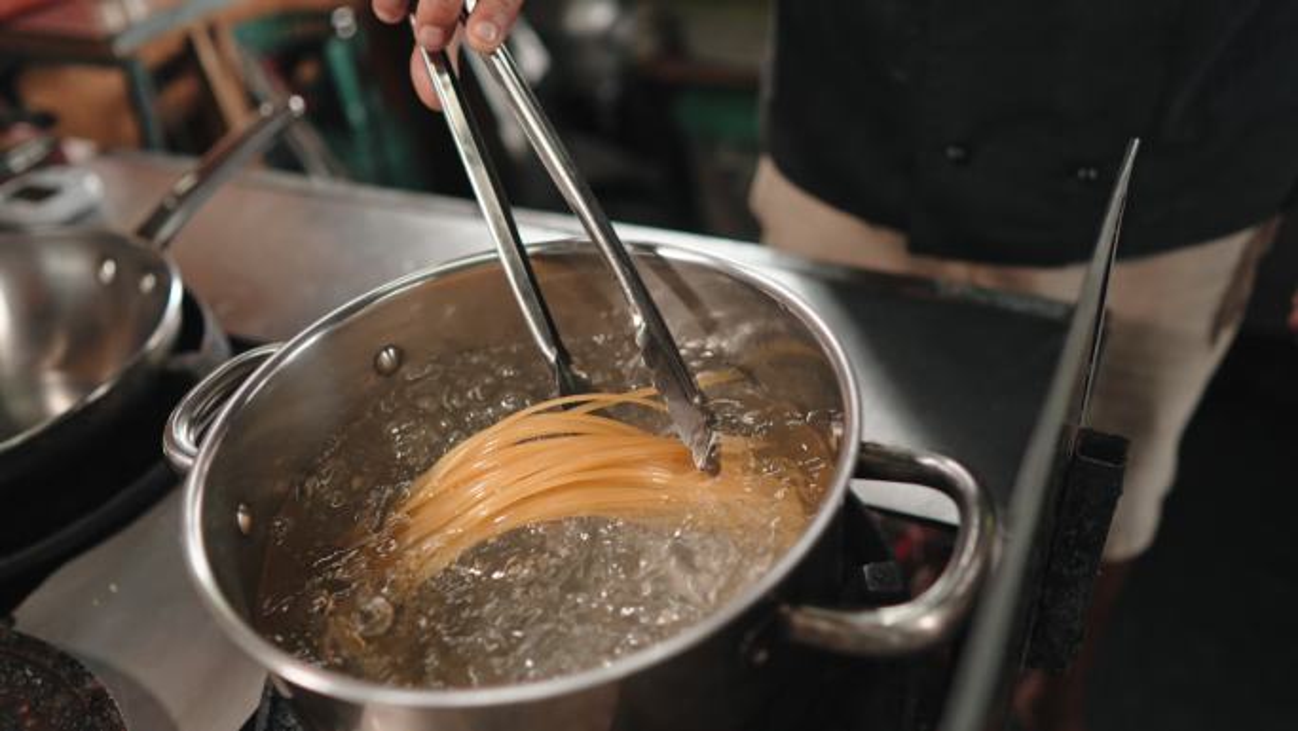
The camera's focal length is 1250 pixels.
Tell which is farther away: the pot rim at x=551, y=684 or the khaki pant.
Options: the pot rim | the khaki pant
the khaki pant
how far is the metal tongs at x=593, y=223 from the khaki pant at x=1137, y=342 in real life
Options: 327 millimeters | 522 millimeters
522 millimeters
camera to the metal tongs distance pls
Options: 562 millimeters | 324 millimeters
562 millimeters
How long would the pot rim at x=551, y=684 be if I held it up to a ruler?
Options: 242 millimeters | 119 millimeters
242 millimeters
